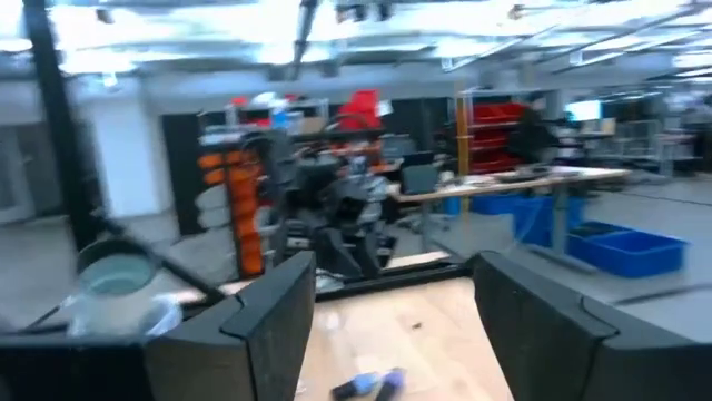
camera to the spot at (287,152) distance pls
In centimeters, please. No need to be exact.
71 centimeters.

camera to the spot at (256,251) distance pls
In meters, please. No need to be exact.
2.53 meters.

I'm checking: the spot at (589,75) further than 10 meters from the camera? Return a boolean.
False

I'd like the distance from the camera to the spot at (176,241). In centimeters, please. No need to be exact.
381 centimeters.

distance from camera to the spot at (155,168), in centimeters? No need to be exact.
477 centimeters.

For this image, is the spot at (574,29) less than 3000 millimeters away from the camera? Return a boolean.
False

